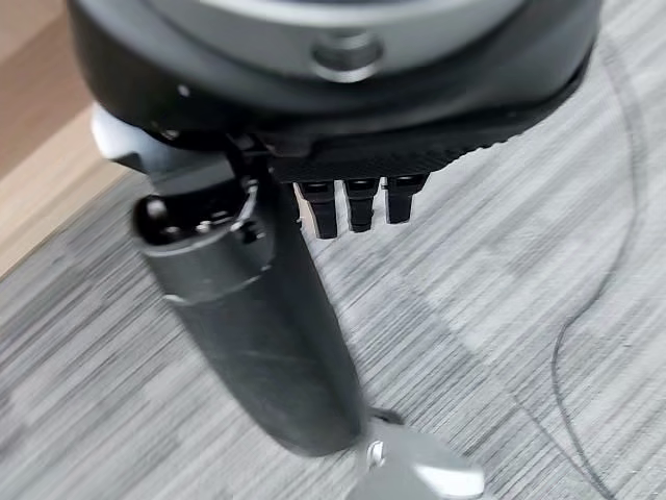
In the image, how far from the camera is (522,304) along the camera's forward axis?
1.815 feet

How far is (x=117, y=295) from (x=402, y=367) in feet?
1.80

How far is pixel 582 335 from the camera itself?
1.772ft

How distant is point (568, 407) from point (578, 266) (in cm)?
24.1

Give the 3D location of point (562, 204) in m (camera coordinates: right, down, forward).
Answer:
(0.419, -0.100, 0.572)

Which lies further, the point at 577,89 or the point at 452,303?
the point at 452,303

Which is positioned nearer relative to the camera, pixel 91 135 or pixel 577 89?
pixel 577 89

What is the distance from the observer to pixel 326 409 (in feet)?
0.33

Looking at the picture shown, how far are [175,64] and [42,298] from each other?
2.610 feet

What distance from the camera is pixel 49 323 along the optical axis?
2.002 feet

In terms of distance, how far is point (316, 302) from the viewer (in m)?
0.09

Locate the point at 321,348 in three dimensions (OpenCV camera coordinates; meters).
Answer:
(-0.003, 0.025, 0.091)

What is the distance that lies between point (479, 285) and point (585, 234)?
209 millimetres

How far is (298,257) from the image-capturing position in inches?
3.16

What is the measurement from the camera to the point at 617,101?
590mm

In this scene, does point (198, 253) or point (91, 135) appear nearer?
point (198, 253)

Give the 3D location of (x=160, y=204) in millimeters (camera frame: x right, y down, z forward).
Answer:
(-36, -12, 67)

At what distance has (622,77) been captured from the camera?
1.952 ft

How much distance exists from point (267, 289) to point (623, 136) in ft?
2.59

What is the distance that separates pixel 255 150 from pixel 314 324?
0.05 metres

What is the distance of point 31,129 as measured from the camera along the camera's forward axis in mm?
589
